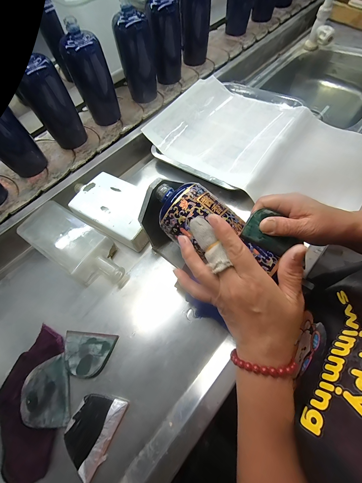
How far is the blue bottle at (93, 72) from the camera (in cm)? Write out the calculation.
Opposite edges: (70, 17), (109, 125)
Actual size ~ 26.7 cm
Apparent size = sqrt((109 - 70)**2 + (125 - 17)**2) = 115 px
Focal length ~ 200 px
Depth = focal length * actual size / apparent size = 200 * 26.7 / 115 = 46.4 cm
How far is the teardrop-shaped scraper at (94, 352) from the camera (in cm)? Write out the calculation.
Opposite edges: (65, 339), (118, 339)
Actual size ~ 8.0 cm
Apparent size = 118 - 65 = 53 px
Depth = focal length * actual size / apparent size = 200 * 8.0 / 53 = 30.2 cm
